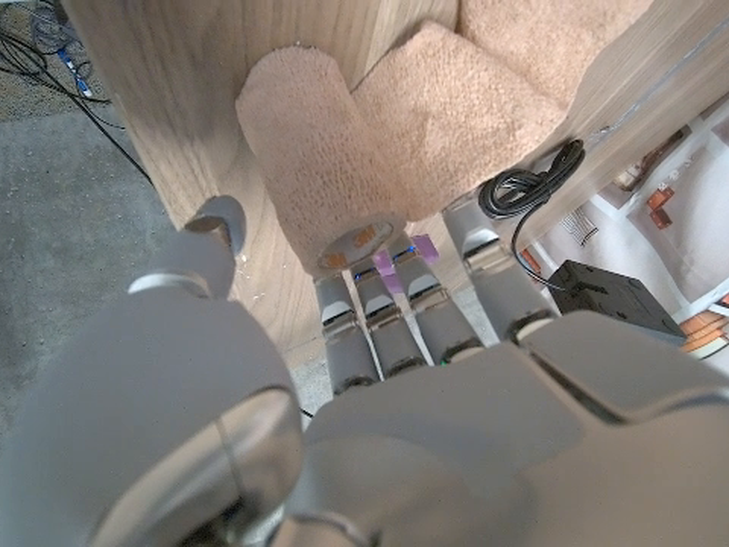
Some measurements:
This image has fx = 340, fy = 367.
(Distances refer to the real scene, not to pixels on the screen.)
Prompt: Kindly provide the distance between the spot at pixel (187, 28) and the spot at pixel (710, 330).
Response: 0.853 m

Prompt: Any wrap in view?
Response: yep

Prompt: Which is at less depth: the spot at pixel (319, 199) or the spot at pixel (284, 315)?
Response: the spot at pixel (319, 199)

